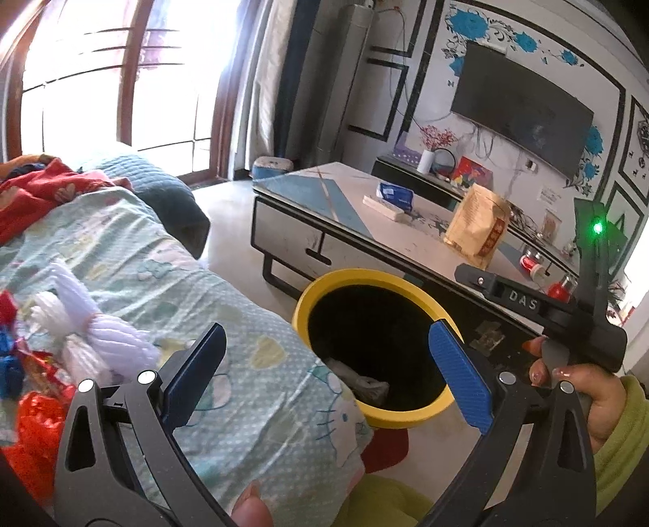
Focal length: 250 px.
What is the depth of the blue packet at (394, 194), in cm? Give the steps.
Real size ≈ 15.4 cm
Opposite edges: (378, 186), (412, 203)
Size in pixels = √((412 − 378)² + (203 − 186)²) = 38 px
Distance = focal length × real size ÷ size in pixels = 250 × 15.4 ÷ 38 = 101.3 cm
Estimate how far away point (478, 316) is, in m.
0.633
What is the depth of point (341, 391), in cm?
20.0
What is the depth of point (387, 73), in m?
1.789
